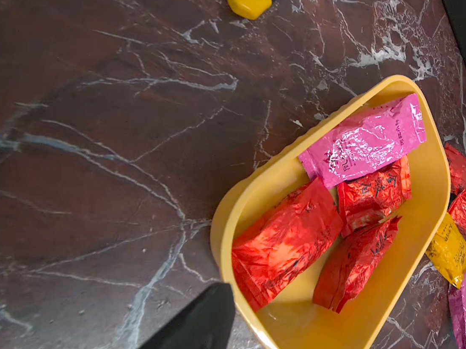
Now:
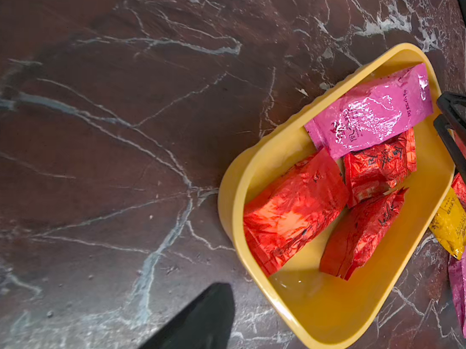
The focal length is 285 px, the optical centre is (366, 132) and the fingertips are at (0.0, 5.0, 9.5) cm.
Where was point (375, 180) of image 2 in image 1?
[369, 208]
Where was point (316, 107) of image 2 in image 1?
[310, 138]
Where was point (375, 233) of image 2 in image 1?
[367, 264]
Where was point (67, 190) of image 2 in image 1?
[63, 226]
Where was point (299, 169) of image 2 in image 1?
[292, 200]
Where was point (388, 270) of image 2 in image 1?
[383, 300]
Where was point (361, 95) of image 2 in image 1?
[354, 125]
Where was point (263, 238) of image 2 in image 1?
[254, 270]
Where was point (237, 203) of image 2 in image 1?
[227, 235]
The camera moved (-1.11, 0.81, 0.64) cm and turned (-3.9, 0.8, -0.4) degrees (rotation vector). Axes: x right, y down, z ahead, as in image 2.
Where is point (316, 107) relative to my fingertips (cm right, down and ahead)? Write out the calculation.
Match in image 1: (310, 138)
Lens distortion: small, but non-square pixels can throw off triangulation
Estimated depth: about 19.6 cm
Right of the camera = (x - centre x) * depth / focal length = (316 - 366) * 19.6 / 285 = -3.4 cm
Down from the camera = (y - centre y) * depth / focal length = (107 - 132) * 19.6 / 285 = -1.7 cm
From the fingertips = (right, down, depth) - fingertips = (-3.4, -1.7, 19.6) - (0.0, 5.0, 9.5) = (-3.4, -6.7, 10.1) cm
Is that point where the fingertips would close? no
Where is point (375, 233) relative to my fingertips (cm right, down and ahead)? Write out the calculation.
Match in image 1: (367, 264)
Lens distortion: small
Without the rotation = (367, 264) rotated by (3.9, -0.8, 0.4) degrees = (362, 241)
Shift in x = 362 - 375 = -13 px
Pixels from centre = 362 - 366 = -4 px
Depth = (focal length * move right - pixels from centre * move ahead) / shift = (285 * (-1.11) - (-4) * 0.64) / (-13) = (-316.35 - (-2.56)) / (-13) = -313.79 / (-13) = 24.1 cm
Right of the camera: about 0.7 cm
Down from the camera: about 8.0 cm
From the fingertips = (right, down, depth) - fingertips = (0.7, 8.0, 24.1) - (0.0, 5.0, 9.5) = (0.7, 3.0, 14.6) cm
Is that point where the fingertips would close? no
